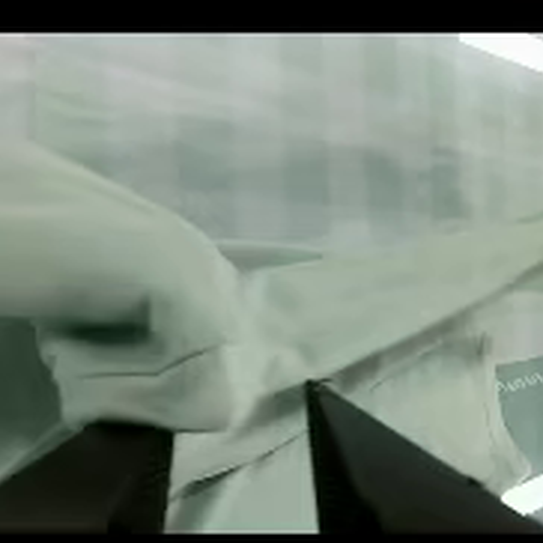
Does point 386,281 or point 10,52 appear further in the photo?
point 386,281

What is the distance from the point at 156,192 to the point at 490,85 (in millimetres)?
351

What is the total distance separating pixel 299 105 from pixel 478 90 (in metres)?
0.213

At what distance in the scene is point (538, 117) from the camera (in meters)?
0.639

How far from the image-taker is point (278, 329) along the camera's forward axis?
15.61 inches

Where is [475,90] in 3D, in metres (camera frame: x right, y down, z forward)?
(0.158, -0.140, 0.563)

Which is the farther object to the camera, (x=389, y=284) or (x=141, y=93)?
(x=389, y=284)

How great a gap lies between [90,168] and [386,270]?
0.730ft

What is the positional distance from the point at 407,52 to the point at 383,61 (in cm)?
3.1

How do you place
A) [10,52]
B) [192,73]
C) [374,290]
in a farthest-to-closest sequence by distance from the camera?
[374,290], [192,73], [10,52]

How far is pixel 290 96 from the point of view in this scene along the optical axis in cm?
41.1

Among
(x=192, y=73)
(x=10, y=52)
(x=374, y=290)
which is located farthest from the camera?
(x=374, y=290)

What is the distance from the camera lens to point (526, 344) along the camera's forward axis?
60.6cm

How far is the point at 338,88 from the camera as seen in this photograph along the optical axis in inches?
17.44

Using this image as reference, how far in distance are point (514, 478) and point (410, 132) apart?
29.3cm

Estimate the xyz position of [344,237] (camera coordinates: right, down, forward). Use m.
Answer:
(0.044, -0.021, 0.438)

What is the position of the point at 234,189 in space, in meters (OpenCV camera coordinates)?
(-0.020, -0.043, 0.376)

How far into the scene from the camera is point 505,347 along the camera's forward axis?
1.901ft

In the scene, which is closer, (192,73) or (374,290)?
(192,73)

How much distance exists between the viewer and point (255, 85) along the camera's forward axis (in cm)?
39.1

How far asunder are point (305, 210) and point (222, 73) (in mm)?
91

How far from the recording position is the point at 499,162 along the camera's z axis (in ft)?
1.918

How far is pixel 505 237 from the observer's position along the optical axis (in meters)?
0.585
